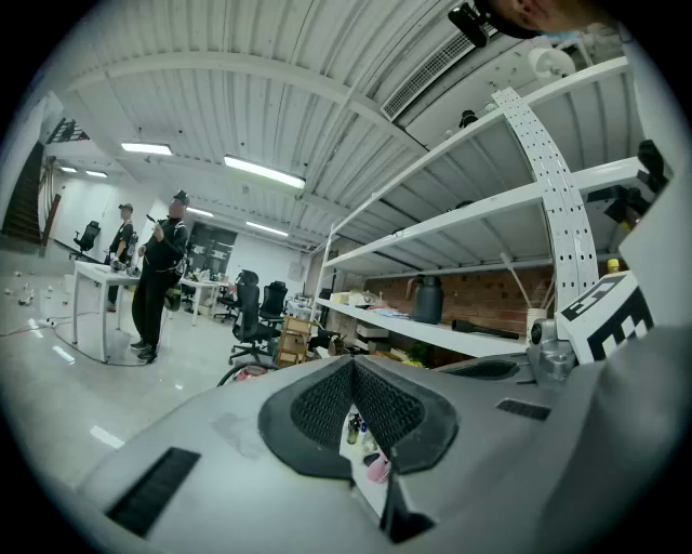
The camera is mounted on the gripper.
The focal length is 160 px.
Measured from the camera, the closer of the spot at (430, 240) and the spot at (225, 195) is the spot at (430, 240).
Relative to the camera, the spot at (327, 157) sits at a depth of 198 cm.
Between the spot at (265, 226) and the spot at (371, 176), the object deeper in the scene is the spot at (265, 226).
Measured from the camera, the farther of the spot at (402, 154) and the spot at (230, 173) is the spot at (230, 173).
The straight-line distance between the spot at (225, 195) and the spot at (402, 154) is 409 cm.
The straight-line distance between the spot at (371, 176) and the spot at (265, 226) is 333 cm.
